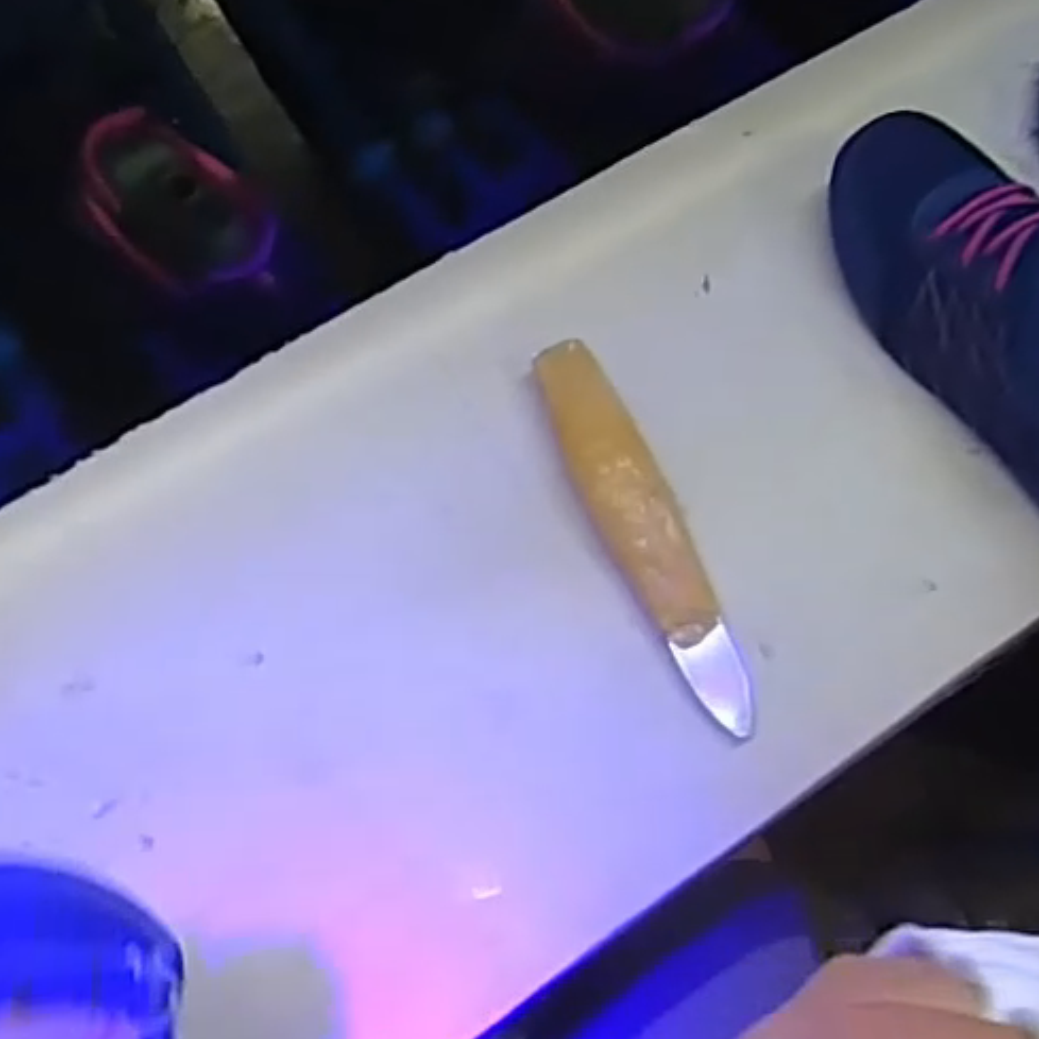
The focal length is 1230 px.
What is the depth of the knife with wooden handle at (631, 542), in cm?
47.0
